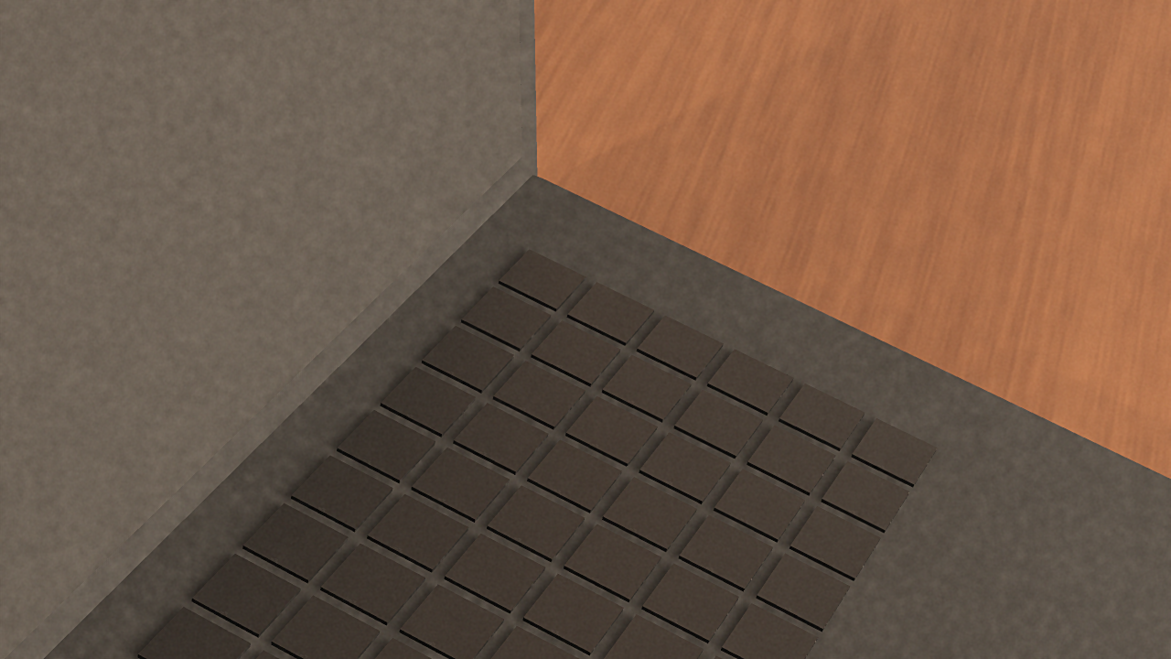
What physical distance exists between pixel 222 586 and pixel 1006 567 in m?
0.178

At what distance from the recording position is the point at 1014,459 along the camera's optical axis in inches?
23.48

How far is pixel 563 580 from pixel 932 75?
0.271 meters

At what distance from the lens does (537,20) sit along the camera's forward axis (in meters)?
0.722

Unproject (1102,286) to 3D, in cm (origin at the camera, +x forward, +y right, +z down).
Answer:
(68.0, 14.0, -1.2)

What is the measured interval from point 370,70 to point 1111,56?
310 mm

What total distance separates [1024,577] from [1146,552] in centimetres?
3.5

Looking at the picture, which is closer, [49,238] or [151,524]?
[49,238]

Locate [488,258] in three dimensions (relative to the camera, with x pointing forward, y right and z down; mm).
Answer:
(613, -24, -17)

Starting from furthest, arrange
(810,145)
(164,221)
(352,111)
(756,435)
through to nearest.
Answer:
(810,145), (756,435), (352,111), (164,221)

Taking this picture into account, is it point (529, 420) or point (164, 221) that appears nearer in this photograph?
point (164, 221)

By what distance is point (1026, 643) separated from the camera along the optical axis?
54.9cm

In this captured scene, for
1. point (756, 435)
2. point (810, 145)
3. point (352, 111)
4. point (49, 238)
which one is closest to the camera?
point (49, 238)

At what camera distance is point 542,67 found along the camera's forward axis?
70.4cm

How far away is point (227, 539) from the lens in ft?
1.712

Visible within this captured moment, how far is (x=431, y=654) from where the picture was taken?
1.671 ft

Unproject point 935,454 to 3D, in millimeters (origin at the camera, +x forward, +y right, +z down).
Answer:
(592, 83, 29)

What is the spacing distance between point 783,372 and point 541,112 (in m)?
0.124

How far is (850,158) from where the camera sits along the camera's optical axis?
70.2cm

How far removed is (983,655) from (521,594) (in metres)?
0.102

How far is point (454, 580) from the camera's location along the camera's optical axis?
525 mm

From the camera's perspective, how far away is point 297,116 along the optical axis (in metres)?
0.525
